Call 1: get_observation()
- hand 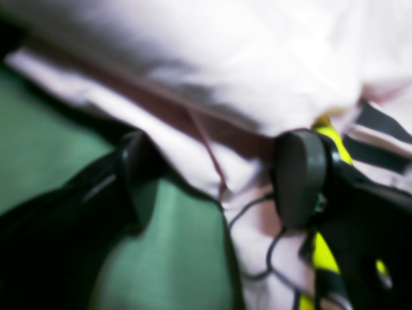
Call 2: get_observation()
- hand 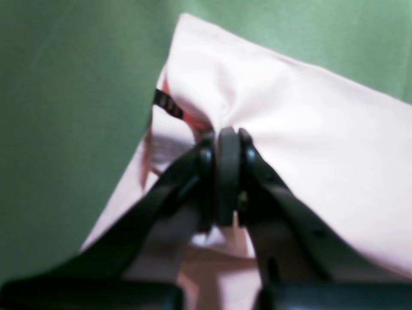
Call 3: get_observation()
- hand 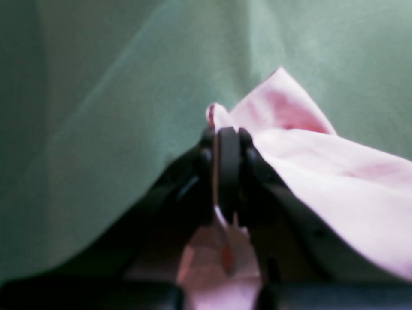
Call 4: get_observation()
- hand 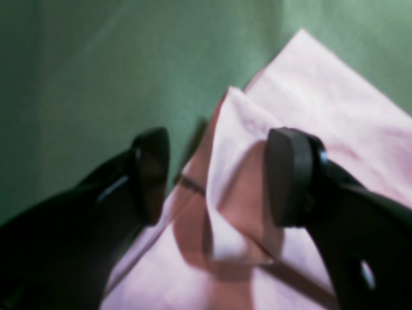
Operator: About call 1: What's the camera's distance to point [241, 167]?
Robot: 101 millimetres.
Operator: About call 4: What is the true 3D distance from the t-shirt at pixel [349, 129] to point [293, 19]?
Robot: Roughly 82 millimetres in a straight line.
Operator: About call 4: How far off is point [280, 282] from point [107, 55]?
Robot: About 159 millimetres, straight-line.
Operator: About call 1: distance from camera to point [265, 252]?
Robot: About 104 millimetres.
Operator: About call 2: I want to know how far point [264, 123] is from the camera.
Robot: Roughly 144 millimetres from the viewpoint.
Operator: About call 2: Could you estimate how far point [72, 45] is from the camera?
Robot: That's 175 millimetres.
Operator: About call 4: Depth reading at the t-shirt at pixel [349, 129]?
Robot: 141 millimetres, roughly.
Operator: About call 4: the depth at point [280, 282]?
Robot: The depth is 125 millimetres.
